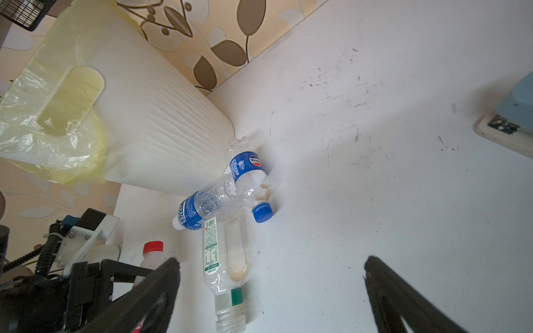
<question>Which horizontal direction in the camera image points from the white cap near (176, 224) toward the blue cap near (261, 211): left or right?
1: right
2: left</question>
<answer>1</answer>
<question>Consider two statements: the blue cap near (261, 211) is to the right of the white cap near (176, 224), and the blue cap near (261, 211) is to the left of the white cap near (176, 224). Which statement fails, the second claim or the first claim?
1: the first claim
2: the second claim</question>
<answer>2</answer>
